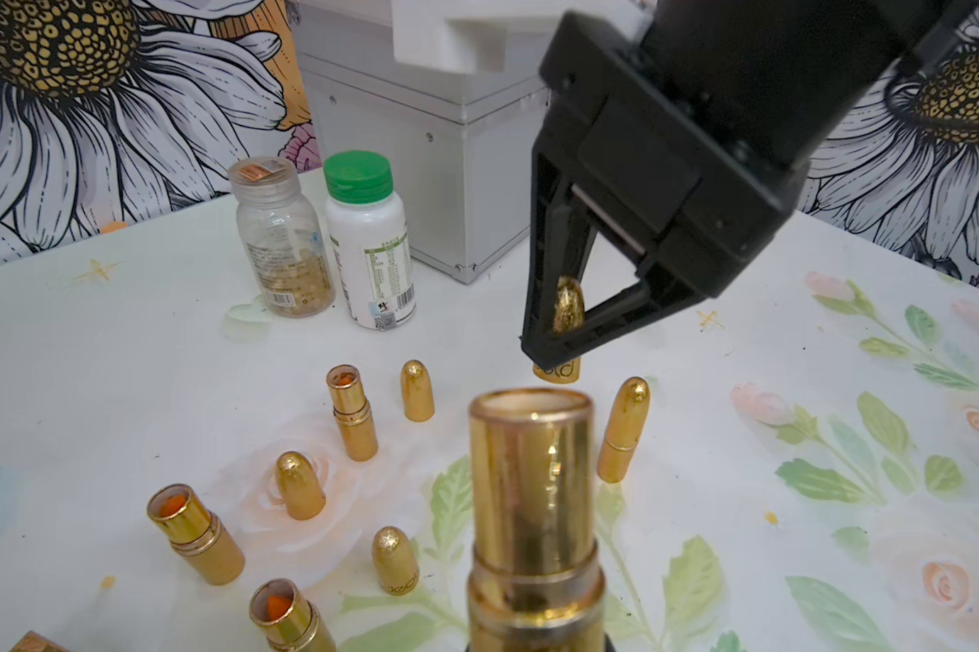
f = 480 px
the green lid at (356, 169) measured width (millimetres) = 39
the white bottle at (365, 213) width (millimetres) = 49
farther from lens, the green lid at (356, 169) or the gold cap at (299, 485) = green lid
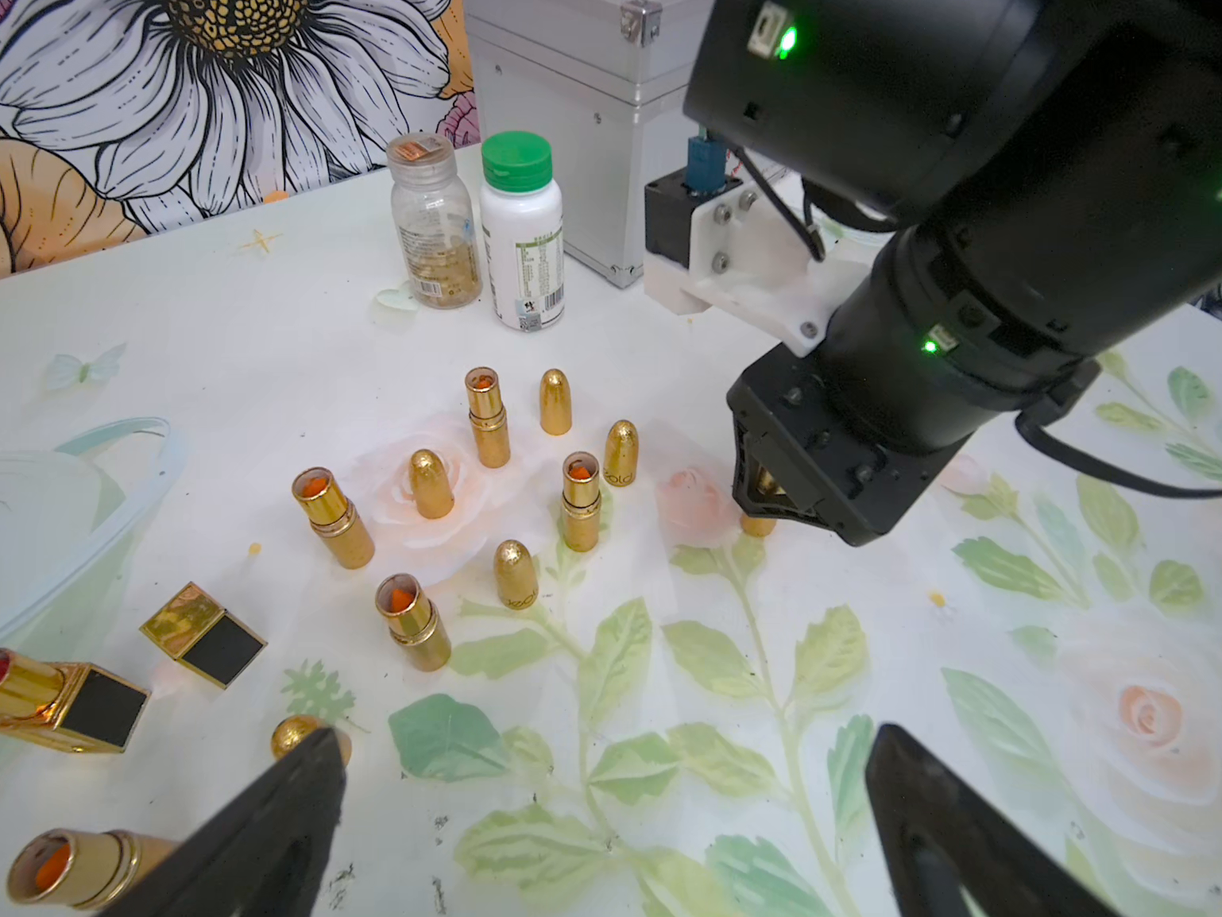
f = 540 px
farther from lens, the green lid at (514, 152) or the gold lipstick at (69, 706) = green lid
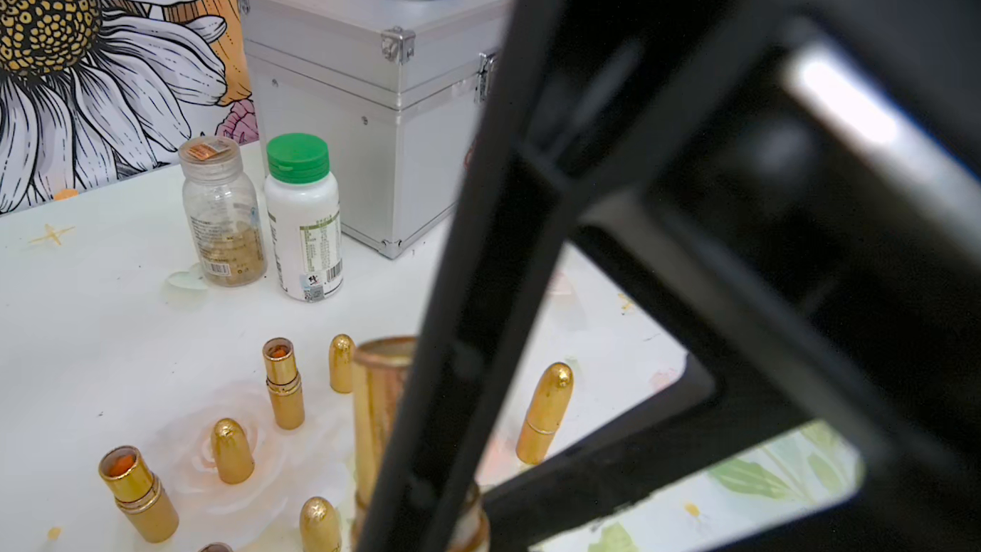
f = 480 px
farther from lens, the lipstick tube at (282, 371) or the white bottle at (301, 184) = white bottle
